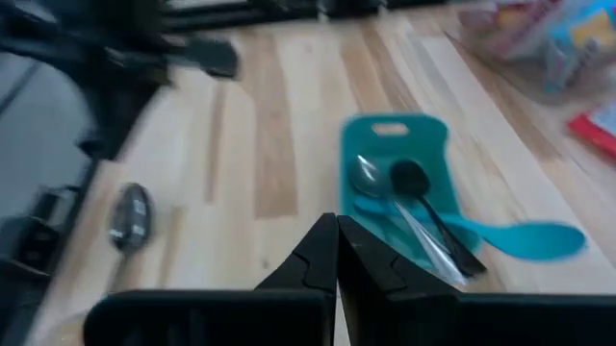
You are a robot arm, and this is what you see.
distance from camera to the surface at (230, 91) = 18 inches
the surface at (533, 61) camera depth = 16 inches
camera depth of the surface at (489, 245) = 11 inches
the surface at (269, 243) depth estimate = 12 inches
